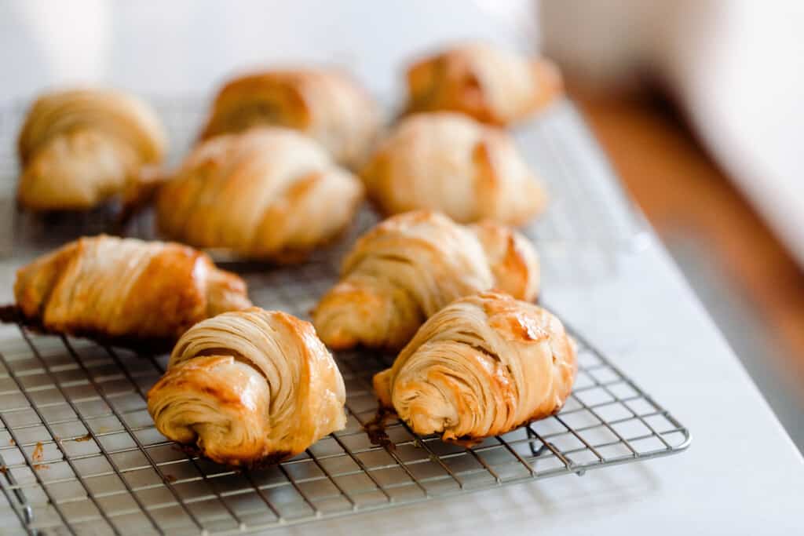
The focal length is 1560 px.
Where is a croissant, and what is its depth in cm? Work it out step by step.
Position in the image: (125, 290)
Opposite edges: (13, 290), (245, 292)
Size in the image = √((245 − 13)² + (292 − 290)²) = 232 px
Actual size ≈ 9.8 cm
Distance = focal length × actual size ÷ size in the image = 1560 × 9.8 ÷ 232 = 65.9 cm
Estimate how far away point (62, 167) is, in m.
0.780
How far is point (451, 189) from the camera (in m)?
0.782
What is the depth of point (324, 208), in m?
0.766
